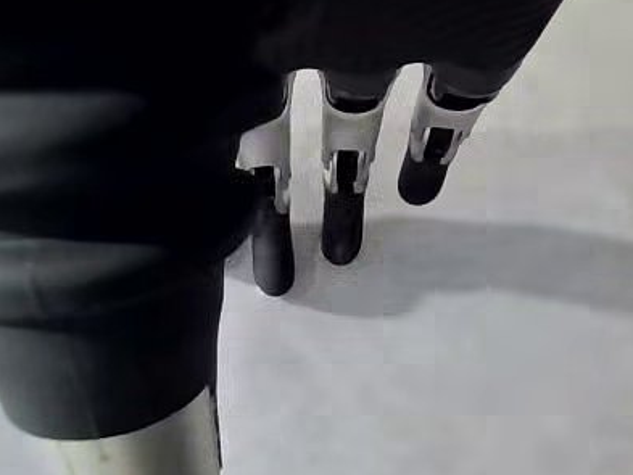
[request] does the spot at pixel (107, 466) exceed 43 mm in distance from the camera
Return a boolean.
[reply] True
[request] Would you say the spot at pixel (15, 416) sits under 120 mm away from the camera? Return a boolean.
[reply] True
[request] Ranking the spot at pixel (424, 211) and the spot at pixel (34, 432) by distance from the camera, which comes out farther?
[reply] The spot at pixel (424, 211).
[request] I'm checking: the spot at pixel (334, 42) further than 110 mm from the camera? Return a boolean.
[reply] False
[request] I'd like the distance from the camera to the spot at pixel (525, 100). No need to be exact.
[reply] 179 mm.
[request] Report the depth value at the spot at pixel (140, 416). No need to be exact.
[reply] 57 mm.
